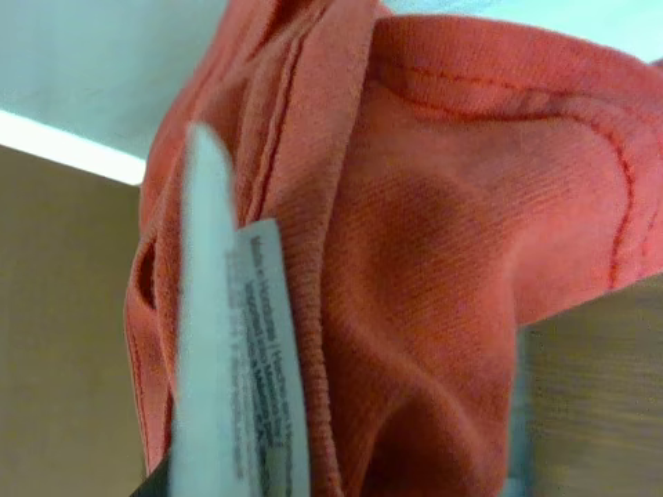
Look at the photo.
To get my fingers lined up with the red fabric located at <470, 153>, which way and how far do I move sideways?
That's 1.8 in right.
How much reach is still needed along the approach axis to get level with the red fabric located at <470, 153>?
Around 1.5 in to go.
